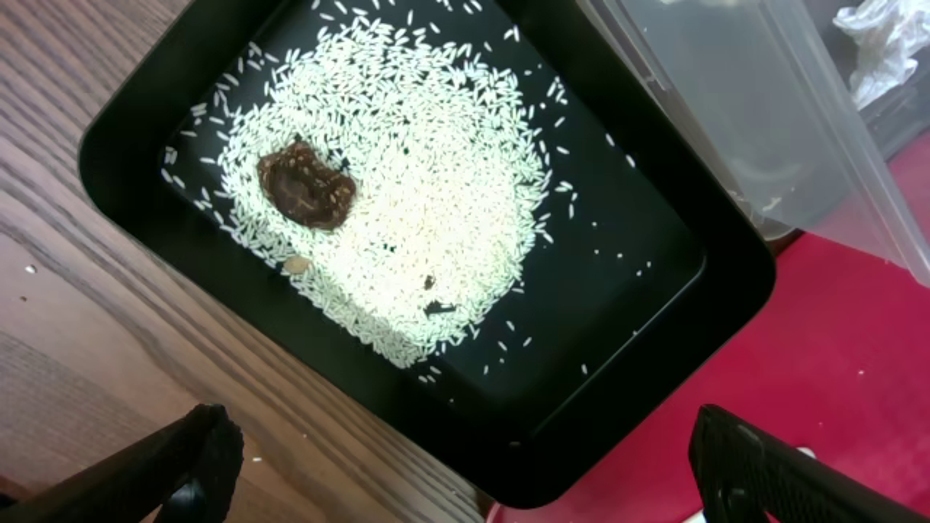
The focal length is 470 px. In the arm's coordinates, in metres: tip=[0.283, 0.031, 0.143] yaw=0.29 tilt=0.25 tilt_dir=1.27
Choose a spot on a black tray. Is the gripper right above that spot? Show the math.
Black tray: pixel (631, 317)
Where the gripper would land: (423, 256)
Gap right in the image: about 0.119 m
Gap up in the image: about -0.040 m
Image right, in the arm's axes = (cos(yaw), sin(yaw)) = (cos(0.29), sin(0.29)) = (0.958, 0.286)
Image up, in the arm's axes = (-sin(yaw), cos(yaw)) = (-0.286, 0.958)
Move = gap right * image right + gap up * image up = 0.119 * (0.958, 0.286) + (-0.040) * (-0.286, 0.958) = (0.125, -0.004) m
New position = tip + move = (0.283, 0.031) + (0.125, -0.004) = (0.408, 0.027) m
Distance to move = sqrt(0.125^2 + (-0.004)^2) = 0.125 m
Lined up (within 0.02 m)? 0.125 >= 0.02, so no
